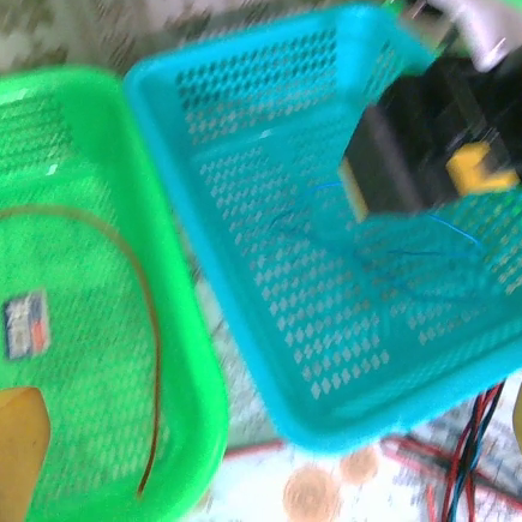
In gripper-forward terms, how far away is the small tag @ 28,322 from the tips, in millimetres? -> 242
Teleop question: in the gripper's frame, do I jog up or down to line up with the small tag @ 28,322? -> down
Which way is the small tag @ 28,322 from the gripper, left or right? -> left
